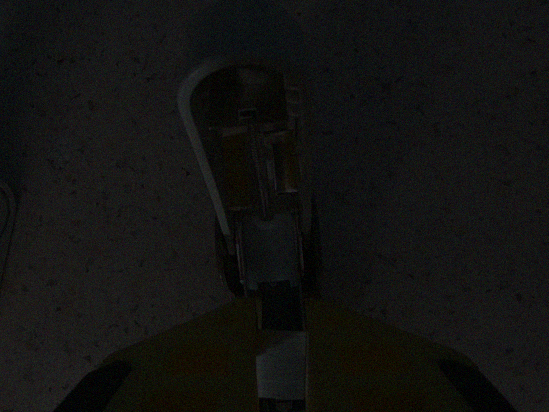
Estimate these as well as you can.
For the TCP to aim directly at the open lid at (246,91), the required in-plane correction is 0.7 centimetres left and 5.4 centimetres up.
